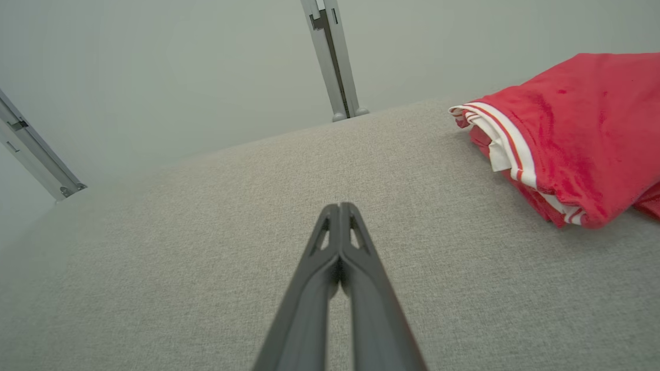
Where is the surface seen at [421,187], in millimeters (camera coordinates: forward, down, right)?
(292, 2, 92)

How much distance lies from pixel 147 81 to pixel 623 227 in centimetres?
104.3

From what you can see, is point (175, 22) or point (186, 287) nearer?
point (186, 287)

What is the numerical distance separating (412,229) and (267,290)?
0.136 metres

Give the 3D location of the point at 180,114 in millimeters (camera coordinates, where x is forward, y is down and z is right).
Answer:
(903, -222, -466)

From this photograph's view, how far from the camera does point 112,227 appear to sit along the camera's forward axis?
400mm

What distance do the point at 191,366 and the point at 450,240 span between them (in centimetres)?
22.5

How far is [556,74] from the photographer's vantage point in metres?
0.286

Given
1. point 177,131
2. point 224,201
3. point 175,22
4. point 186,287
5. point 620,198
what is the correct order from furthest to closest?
point 177,131, point 175,22, point 224,201, point 186,287, point 620,198

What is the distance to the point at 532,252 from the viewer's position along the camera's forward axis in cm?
21.1

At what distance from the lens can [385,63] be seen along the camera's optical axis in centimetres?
79.1

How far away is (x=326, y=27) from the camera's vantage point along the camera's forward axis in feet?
2.487

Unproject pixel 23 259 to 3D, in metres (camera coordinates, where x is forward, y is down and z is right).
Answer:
(0.415, 0.112, -0.463)

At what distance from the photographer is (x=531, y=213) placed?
0.769 ft

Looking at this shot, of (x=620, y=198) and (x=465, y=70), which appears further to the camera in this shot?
(x=465, y=70)

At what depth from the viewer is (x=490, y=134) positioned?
10.55 inches

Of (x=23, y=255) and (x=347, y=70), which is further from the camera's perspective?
(x=347, y=70)

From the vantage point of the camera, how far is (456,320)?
7.55 inches

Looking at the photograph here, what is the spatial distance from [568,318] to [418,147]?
0.728 feet

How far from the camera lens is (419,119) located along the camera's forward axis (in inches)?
16.46

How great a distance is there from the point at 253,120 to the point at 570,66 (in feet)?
2.599

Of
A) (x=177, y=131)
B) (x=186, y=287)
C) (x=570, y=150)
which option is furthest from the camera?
(x=177, y=131)

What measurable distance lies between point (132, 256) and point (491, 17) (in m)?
0.895
